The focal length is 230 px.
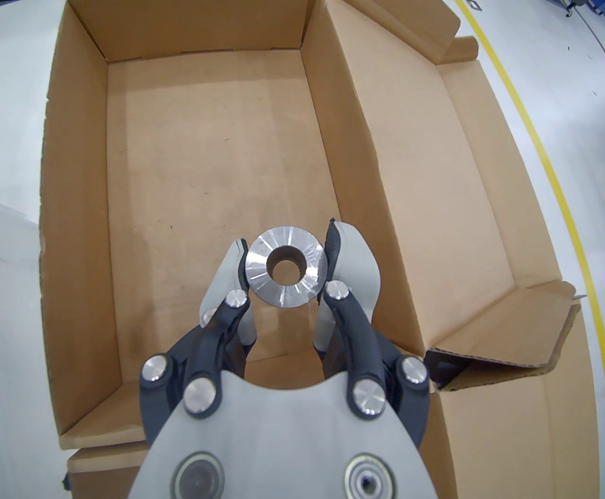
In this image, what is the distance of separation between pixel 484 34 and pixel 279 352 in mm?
2201

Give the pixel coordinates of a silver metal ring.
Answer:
[306,283]

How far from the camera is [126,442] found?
108 mm

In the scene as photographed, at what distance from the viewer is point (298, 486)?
4.2 cm

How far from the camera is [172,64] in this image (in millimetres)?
218

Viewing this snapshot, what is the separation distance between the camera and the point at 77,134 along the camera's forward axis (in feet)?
0.523

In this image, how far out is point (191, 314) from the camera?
181 millimetres

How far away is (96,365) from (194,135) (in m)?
0.196

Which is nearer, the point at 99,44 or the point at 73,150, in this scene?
the point at 73,150

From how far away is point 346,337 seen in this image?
0.074 metres

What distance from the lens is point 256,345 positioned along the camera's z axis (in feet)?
0.599

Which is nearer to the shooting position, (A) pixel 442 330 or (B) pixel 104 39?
(A) pixel 442 330

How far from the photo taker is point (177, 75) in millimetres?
216

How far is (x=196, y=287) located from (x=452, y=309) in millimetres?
196

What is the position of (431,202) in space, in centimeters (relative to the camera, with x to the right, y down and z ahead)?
(10.8, -3.1, 17.6)

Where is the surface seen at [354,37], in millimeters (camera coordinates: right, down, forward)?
(51, -176, 185)

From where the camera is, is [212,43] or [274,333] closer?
[274,333]

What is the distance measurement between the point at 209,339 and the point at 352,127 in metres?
0.175
